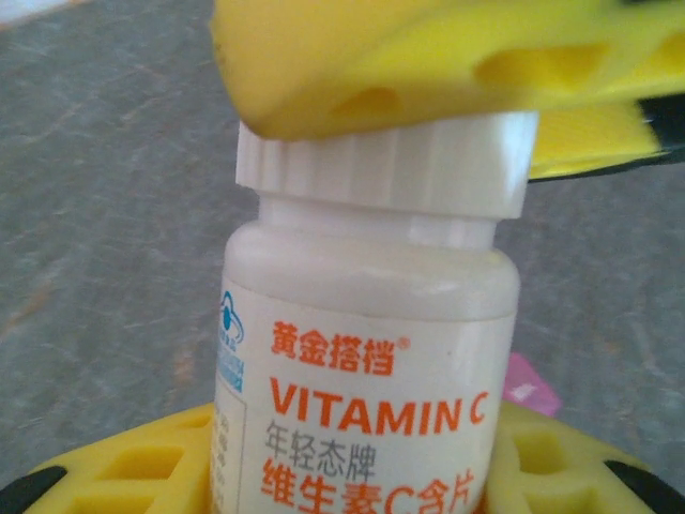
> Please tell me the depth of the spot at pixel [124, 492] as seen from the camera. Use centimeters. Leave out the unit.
5.7
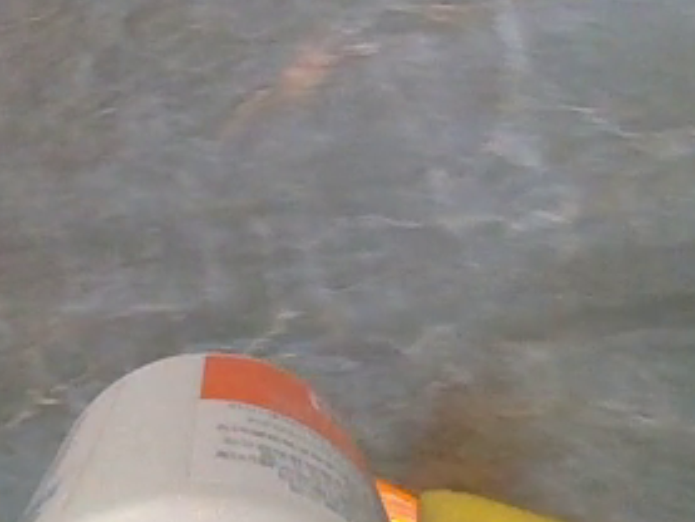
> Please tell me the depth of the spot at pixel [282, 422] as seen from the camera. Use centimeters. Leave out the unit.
9.7
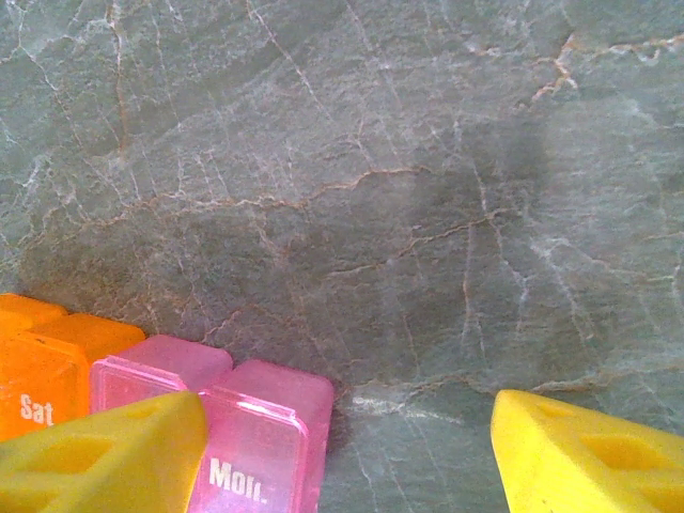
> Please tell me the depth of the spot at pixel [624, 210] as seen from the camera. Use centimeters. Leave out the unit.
8.3
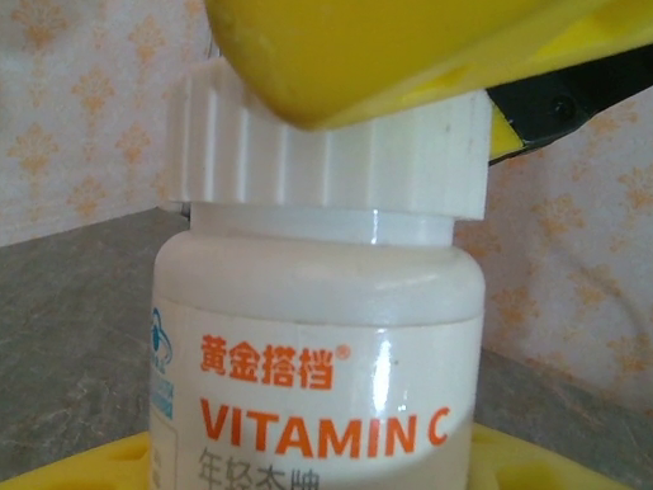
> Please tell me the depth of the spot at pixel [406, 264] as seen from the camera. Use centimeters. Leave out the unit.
5.0
